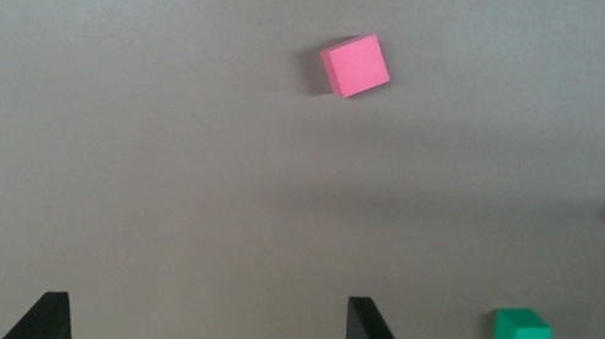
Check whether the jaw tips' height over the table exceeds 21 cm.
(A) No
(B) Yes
B
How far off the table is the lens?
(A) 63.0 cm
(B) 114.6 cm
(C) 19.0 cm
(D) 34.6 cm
A
